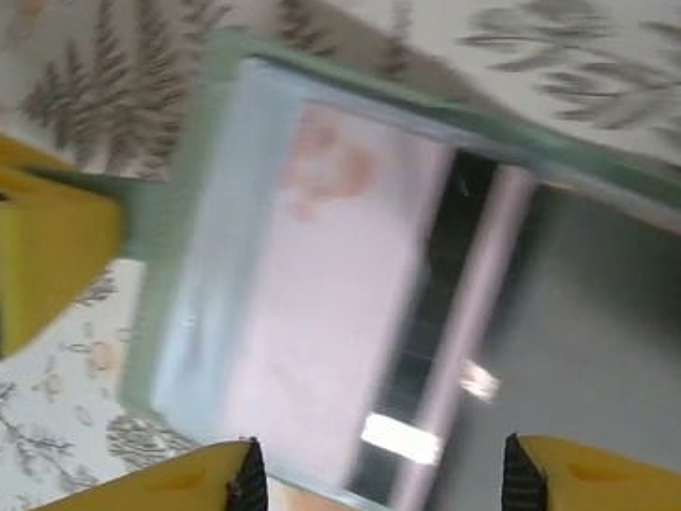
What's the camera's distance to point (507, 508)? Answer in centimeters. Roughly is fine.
Point (507, 508) sits about 10 cm away.

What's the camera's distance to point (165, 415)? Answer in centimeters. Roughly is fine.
Point (165, 415) sits about 19 cm away.

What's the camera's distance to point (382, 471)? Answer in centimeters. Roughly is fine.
Point (382, 471) sits about 17 cm away.

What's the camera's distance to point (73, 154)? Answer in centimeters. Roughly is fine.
Point (73, 154) sits about 24 cm away.

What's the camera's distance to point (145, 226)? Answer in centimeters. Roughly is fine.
Point (145, 226) sits about 18 cm away.

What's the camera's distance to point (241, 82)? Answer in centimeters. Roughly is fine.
Point (241, 82) sits about 17 cm away.

